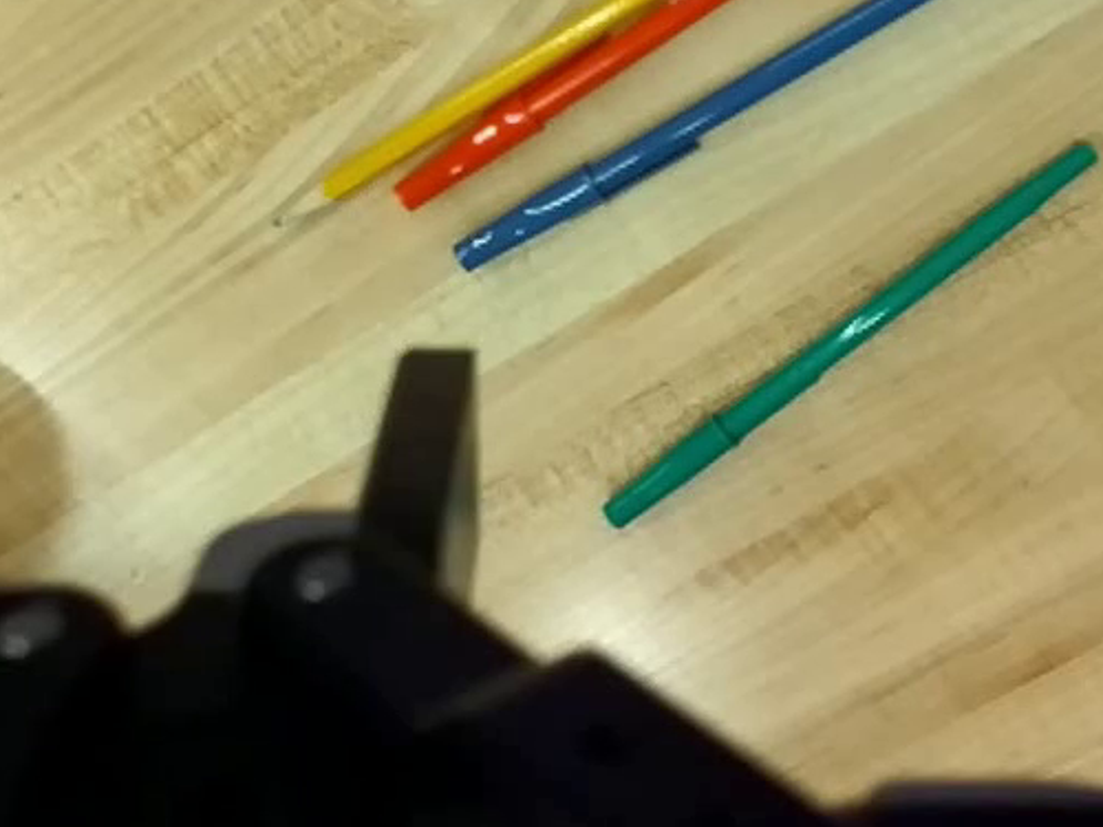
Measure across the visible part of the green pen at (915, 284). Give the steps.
True size ≈ 15.4 cm
Edges: (606, 519), (1093, 150)
Size in pixels = √((1093 − 606)² + (519 − 150)²) = 611 px
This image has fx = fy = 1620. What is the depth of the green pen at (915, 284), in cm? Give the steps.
Distance = focal length × true size ÷ size in pixels = 1620 × 15.4 ÷ 611 = 40.8 cm
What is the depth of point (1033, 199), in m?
0.393
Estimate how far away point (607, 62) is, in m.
0.385
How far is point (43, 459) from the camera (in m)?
0.430
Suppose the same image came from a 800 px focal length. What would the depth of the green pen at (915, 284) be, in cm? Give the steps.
Distance = focal length × true size ÷ size in pixels = 800 × 15.4 ÷ 611 = 20.2 cm
